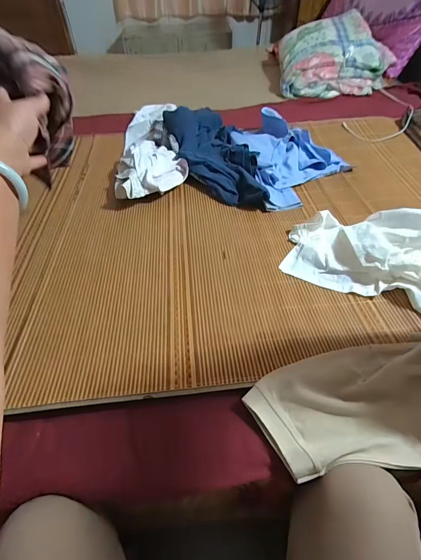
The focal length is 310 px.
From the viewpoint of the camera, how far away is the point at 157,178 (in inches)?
31.86

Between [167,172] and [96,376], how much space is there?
1.903 feet

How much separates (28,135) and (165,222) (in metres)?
0.44

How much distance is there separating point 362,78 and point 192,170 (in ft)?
3.15

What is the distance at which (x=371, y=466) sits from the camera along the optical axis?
399mm

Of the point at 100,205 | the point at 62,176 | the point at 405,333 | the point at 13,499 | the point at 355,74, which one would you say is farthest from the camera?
the point at 355,74

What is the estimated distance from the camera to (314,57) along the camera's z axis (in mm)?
1234

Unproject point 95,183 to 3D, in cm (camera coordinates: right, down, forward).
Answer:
(-33.6, -28.1, 89.0)

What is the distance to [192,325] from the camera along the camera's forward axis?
55.9 centimetres

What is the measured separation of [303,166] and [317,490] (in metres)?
0.85

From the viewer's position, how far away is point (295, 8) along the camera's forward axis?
1990 mm

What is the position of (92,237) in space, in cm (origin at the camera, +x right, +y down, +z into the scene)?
(-28.6, -10.4, 74.1)

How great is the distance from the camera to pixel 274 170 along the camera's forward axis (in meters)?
0.86

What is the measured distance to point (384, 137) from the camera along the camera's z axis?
106.0 centimetres

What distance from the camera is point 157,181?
2.636 feet

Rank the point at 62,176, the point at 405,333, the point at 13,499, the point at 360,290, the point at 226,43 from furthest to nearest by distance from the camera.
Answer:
the point at 226,43 → the point at 62,176 → the point at 360,290 → the point at 405,333 → the point at 13,499

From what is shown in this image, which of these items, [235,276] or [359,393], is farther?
[235,276]

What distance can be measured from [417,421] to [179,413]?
0.34 metres

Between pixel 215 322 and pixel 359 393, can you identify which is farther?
pixel 215 322

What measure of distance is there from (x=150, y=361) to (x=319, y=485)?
298mm

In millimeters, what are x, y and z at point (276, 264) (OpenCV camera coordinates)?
(146, -35, 672)

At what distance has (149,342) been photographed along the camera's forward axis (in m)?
0.54

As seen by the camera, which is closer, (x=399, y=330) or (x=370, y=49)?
(x=399, y=330)
